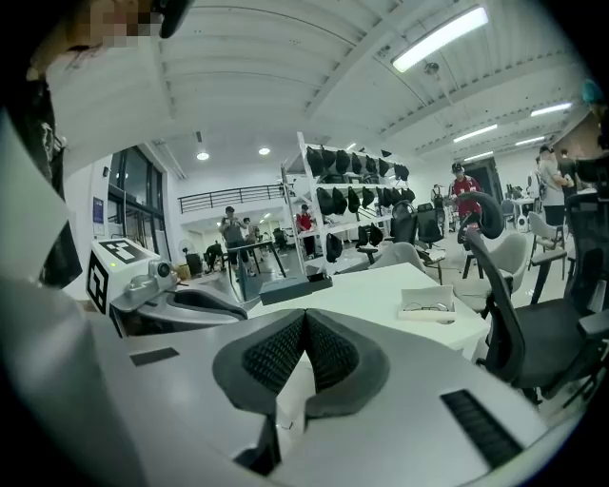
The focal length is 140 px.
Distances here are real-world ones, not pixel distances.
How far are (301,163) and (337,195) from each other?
67.9 centimetres

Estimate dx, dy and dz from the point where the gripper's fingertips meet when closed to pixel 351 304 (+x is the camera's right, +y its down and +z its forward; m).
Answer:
(0.186, 0.199, 0.413)

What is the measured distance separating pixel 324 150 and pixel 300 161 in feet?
1.132

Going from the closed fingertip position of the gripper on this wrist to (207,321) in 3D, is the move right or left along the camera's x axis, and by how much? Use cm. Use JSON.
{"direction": "left", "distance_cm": 7.9}

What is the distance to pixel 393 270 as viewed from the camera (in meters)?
0.709

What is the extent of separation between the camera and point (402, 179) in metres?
2.095

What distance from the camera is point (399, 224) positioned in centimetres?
116.1

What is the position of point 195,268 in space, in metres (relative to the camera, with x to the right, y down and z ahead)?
(-4.509, 1.175, 5.037)

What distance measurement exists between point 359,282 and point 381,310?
0.843 feet

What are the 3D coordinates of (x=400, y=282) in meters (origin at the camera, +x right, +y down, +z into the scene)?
(0.430, 0.191, 0.576)

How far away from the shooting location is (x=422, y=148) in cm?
346.6

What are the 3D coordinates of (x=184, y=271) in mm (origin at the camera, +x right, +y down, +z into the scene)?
(-4658, 1209, 4526)

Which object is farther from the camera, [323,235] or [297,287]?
[323,235]

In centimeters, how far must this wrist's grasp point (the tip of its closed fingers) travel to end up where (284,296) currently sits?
61.2

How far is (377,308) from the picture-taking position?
44.8 cm

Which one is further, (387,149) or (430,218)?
(387,149)

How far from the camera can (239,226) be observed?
10.453ft

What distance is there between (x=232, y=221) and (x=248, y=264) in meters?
1.116

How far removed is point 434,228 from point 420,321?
337.4 cm

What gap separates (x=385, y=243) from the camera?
1.890m

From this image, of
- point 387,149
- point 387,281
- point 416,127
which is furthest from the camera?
point 387,149

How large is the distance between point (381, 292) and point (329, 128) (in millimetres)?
3182

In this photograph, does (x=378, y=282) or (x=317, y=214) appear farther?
(x=317, y=214)

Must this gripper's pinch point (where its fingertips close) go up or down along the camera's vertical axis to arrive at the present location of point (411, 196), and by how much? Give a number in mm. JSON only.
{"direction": "up", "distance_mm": 793}

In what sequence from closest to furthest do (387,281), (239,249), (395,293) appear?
(395,293) < (387,281) < (239,249)

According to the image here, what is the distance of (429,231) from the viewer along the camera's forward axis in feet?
8.593

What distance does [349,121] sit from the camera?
2298 mm
